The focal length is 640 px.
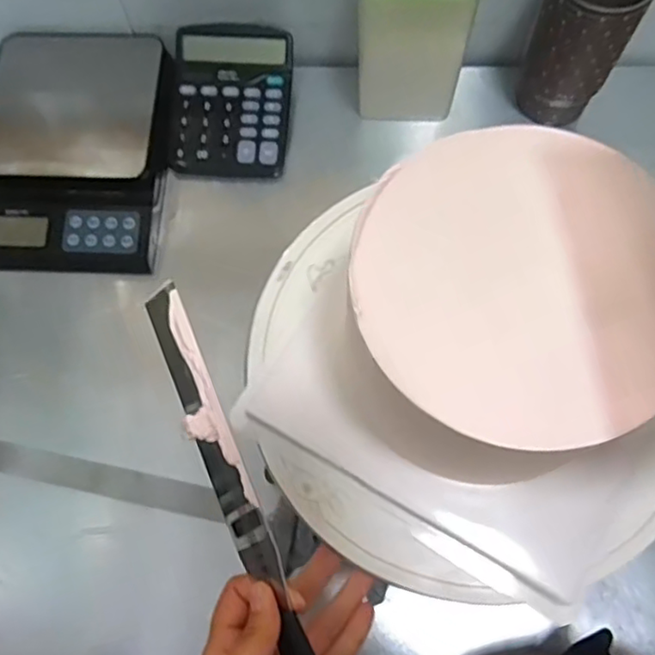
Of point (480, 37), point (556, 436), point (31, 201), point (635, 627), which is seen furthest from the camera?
point (480, 37)

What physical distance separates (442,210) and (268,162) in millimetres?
351

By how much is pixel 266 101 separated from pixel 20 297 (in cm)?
42.0

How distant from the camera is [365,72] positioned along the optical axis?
1.994 ft

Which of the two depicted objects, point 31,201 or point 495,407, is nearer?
point 495,407

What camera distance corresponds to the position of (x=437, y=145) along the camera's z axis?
12.82 inches

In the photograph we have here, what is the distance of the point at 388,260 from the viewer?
306mm

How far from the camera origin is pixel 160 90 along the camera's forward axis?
644 millimetres

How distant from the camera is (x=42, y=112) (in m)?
0.630

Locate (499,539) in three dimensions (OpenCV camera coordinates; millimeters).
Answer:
(102, 126, 372)

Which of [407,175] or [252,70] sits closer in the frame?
[407,175]

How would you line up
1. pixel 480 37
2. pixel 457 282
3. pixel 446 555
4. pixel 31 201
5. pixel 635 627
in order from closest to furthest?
pixel 457 282 → pixel 446 555 → pixel 635 627 → pixel 31 201 → pixel 480 37

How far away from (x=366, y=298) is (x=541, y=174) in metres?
0.106

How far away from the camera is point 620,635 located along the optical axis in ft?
1.577

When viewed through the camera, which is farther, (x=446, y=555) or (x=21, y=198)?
(x=21, y=198)

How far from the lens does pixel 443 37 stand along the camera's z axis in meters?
0.561

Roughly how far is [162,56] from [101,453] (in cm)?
52.6

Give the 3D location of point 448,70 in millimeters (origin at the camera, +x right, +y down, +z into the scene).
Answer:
(111, -235, 603)

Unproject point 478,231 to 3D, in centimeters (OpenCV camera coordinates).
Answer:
(7.3, -4.6, 31.1)

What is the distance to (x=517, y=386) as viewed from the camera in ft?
0.928

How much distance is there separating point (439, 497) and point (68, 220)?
0.431 m

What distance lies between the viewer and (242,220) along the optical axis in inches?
25.07

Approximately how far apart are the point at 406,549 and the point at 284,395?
118 millimetres
